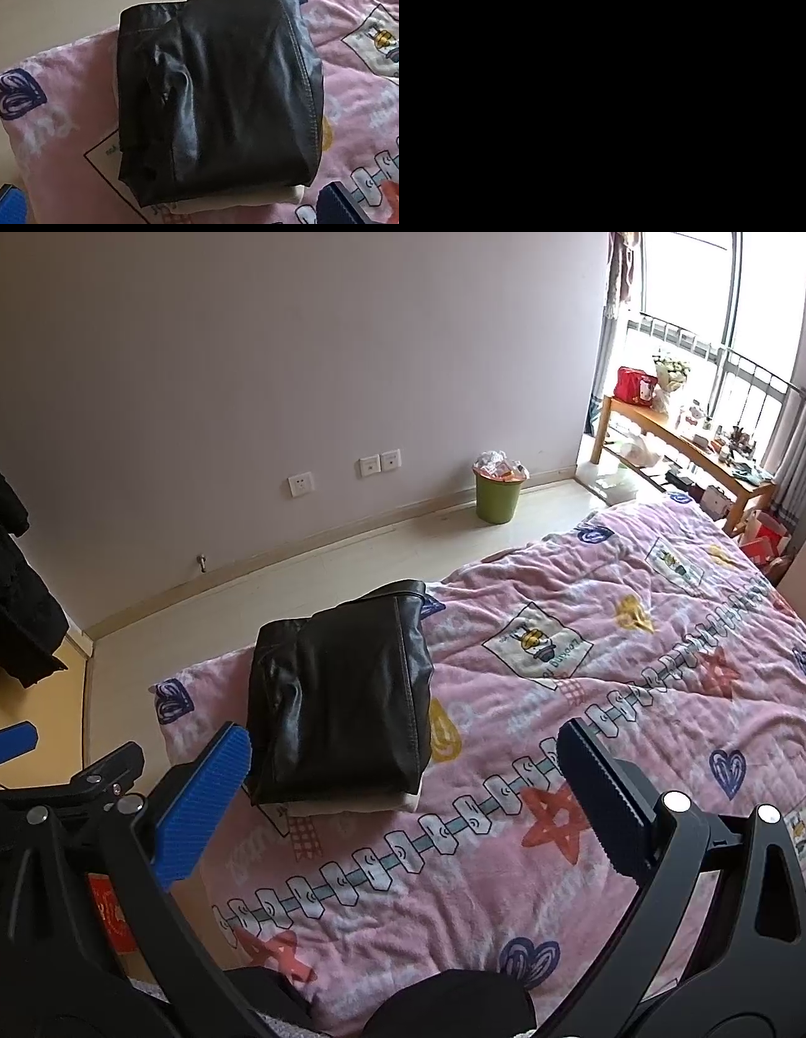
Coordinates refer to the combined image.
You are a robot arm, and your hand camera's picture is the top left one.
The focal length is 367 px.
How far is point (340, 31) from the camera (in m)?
0.682
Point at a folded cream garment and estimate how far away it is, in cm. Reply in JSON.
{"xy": [242, 199], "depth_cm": 48.4}
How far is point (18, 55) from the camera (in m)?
1.222
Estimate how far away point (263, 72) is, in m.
0.506
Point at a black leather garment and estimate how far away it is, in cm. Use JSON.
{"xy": [216, 87], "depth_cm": 51.2}
